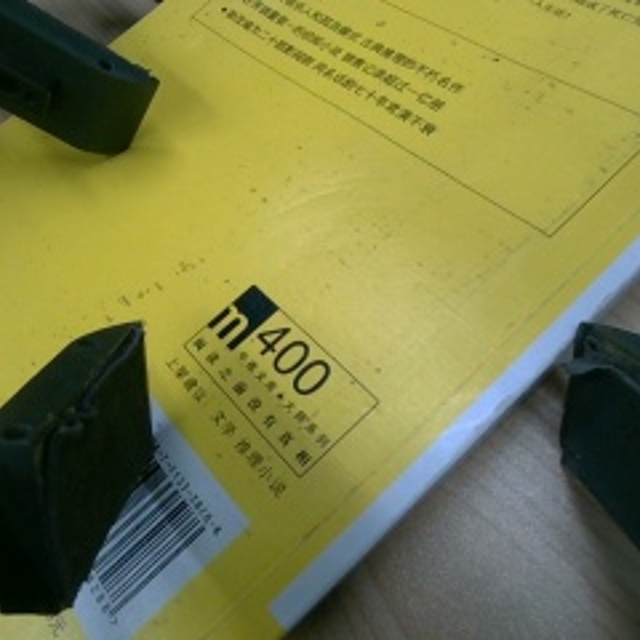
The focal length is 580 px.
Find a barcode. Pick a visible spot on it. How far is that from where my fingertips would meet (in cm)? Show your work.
Where the fingertips would meet: at (353, 364), depth ≈ 11.2 cm
Barcode: at (158, 526), depth ≈ 12.3 cm
Forward = object depth − fingertip depth = 12.3 − 11.2 = 1.1 cm
Right of the fingertips ≈ -4.0 cm
Down from the fingertips ≈ 3.5 cm
Total distance = √(forward² + right² + down²) = √(1.1² + (-4.0)² + 3.5²) = 5.4 cm
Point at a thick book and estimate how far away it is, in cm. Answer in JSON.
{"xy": [414, 172], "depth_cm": 14.9}
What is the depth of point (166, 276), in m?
0.15
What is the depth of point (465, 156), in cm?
14.7
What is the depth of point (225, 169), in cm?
16.5
